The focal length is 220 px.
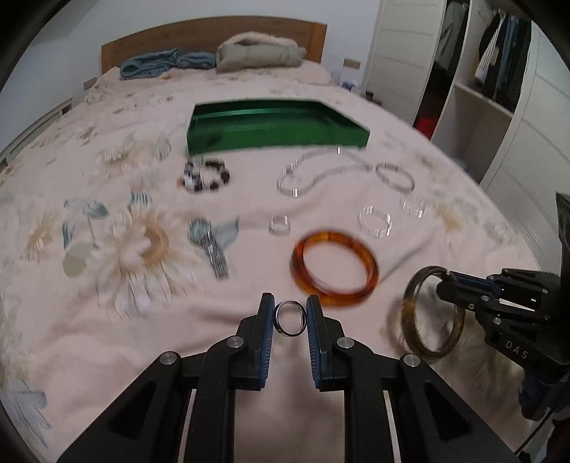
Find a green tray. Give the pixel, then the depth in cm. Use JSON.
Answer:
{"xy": [278, 128], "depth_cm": 28.4}

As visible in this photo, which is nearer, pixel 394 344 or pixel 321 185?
pixel 394 344

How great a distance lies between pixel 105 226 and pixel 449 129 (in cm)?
173.9

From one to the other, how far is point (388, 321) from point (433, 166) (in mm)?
373

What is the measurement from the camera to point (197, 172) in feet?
0.797

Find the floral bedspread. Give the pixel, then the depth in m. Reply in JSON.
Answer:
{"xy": [107, 249], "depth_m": 0.151}

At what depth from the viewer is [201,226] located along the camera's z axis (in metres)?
0.190

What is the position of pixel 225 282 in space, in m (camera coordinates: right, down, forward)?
(-0.048, 0.030, 0.157)

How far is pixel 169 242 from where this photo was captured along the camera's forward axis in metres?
0.171

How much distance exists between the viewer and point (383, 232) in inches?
8.56

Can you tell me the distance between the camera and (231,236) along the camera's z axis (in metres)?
0.187

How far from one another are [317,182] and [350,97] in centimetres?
77.8

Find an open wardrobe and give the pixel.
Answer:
(481,89)

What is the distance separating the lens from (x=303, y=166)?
277 mm

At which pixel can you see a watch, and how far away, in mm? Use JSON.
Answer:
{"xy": [208, 242], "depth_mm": 179}

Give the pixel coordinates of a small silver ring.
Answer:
(290, 317)

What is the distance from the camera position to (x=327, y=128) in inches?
12.07

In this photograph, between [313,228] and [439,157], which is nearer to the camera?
[313,228]

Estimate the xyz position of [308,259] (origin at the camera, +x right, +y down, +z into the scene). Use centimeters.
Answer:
(1.5, 1.4, 18.3)

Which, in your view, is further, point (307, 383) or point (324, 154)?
point (324, 154)

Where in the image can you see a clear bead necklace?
(321,171)

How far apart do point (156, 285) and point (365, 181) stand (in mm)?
270

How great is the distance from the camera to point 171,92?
608 millimetres
